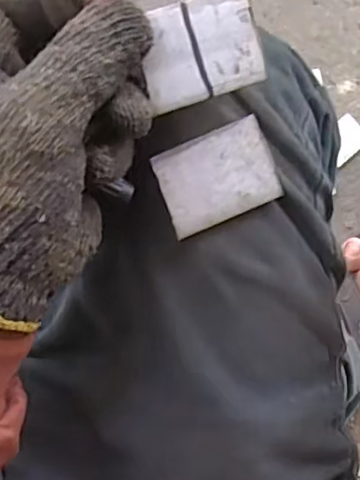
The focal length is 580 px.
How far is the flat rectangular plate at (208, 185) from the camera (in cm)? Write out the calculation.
Edge pixels: (163, 200), (271, 153)
Real span ≈ 5.4 cm
Span in pixels = √((271 - 163)² + (200 - 153)²) = 118 px
Distance from the camera = focal length · real span / span in pixels = 580 · 5.4 / 118 = 26.5 cm
